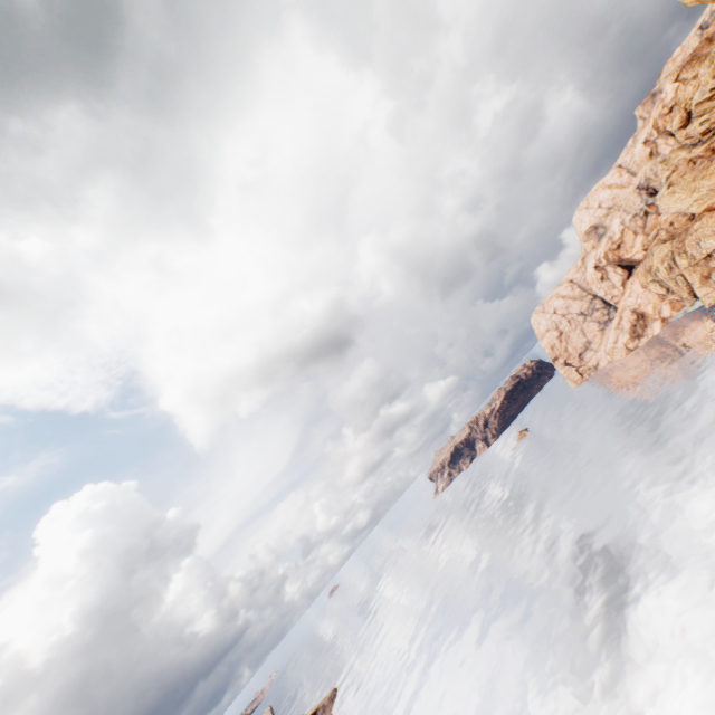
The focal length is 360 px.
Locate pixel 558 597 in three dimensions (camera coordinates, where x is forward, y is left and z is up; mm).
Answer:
(50781, -28485, -34039)

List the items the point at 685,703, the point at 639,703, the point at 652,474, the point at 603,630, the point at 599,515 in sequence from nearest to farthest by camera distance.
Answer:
the point at 685,703 < the point at 639,703 < the point at 603,630 < the point at 652,474 < the point at 599,515

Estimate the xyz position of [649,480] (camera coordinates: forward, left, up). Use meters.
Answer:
(52.50, -42.90, -18.13)

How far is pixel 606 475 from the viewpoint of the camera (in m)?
64.2

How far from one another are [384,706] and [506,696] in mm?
39775

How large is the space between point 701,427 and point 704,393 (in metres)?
8.89

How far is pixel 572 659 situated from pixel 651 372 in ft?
213

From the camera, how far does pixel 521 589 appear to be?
60.5 m

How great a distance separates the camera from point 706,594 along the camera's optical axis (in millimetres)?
33094

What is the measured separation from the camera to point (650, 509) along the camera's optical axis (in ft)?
157

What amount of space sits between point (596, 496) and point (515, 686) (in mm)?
32215

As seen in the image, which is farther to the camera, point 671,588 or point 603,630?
point 603,630

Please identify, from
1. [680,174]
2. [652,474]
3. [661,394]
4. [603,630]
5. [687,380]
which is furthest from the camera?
[680,174]

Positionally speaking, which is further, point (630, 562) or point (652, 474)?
point (652, 474)

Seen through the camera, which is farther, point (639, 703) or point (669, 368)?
point (669, 368)

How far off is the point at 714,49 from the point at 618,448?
227 ft

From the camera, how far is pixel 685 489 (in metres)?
45.0

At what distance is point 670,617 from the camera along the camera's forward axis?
113ft

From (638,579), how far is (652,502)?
40.3 ft

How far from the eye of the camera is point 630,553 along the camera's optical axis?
45.0 meters

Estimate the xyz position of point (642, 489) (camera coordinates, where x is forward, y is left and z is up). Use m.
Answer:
(52.28, -41.74, -19.36)

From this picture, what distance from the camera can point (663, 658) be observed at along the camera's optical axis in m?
32.2

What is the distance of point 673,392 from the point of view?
65500mm
